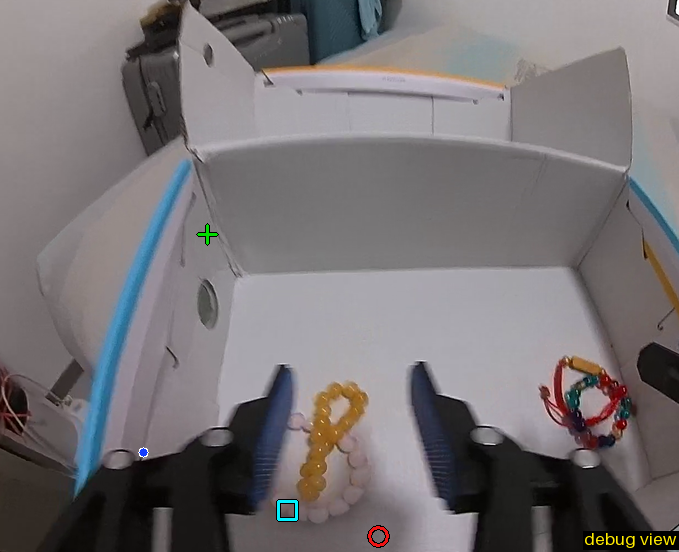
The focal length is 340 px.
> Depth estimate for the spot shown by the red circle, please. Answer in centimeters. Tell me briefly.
The depth is 15.5 cm.
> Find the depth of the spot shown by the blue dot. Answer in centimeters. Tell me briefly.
11.5 cm or so.
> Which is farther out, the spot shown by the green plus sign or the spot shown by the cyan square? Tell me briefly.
The spot shown by the green plus sign is farther.
